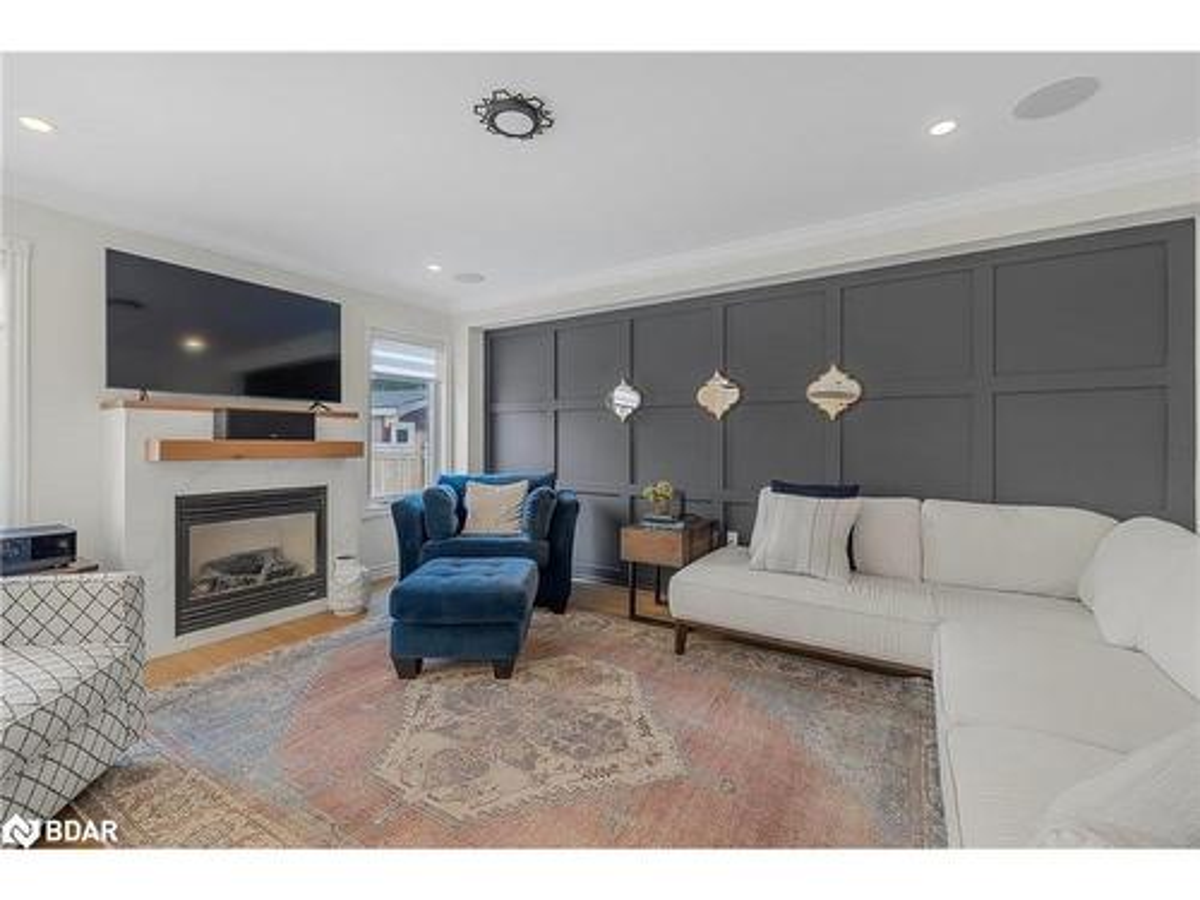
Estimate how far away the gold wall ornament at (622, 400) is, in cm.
395.1
